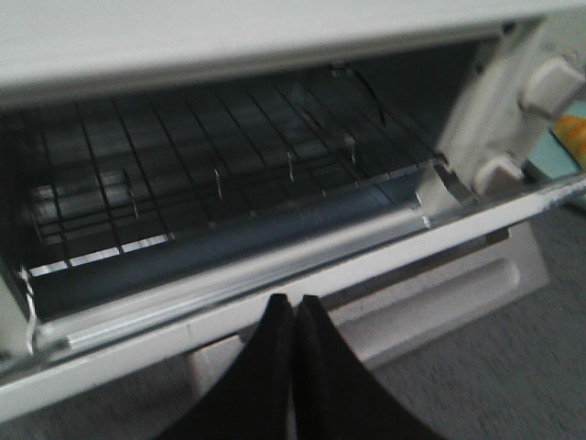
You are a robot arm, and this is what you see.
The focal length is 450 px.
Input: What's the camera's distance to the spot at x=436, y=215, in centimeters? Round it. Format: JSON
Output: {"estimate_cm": 31}
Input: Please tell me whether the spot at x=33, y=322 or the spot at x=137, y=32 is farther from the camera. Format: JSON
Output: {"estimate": "spot at x=33, y=322"}
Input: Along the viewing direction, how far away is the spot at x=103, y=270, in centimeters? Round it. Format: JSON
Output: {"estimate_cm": 26}
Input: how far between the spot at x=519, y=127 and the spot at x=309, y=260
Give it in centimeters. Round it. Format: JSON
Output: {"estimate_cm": 16}
